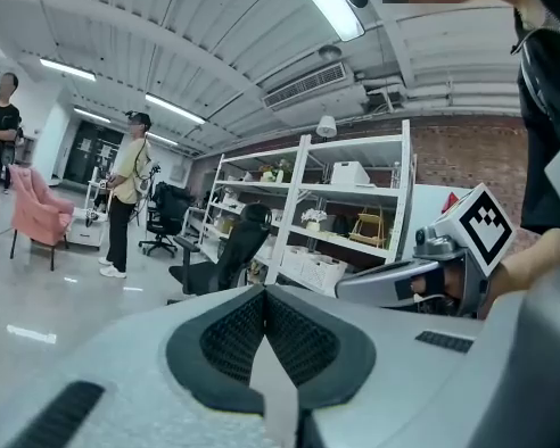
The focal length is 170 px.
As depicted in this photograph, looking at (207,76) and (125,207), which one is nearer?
(125,207)

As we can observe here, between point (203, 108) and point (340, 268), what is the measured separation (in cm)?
376.1

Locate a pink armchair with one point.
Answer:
(38, 215)

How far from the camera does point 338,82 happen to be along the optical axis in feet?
4.81

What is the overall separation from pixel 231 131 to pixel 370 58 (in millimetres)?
3520

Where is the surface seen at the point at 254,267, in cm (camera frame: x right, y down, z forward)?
(-35.1, 62.0, 238.3)

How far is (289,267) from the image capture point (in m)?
1.64

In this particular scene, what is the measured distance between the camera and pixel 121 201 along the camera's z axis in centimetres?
128.8

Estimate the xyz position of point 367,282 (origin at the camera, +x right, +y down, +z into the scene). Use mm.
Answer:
(81, 56, 153)

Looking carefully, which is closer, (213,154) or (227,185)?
(227,185)

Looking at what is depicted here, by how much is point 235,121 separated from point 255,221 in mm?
3209

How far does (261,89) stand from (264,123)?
112.0 cm

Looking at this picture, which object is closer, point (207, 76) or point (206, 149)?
point (207, 76)

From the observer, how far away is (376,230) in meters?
1.59

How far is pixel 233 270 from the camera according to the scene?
1243 millimetres

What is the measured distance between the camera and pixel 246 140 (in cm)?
365.3

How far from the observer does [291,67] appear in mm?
1622

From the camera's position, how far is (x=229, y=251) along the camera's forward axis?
1.08m
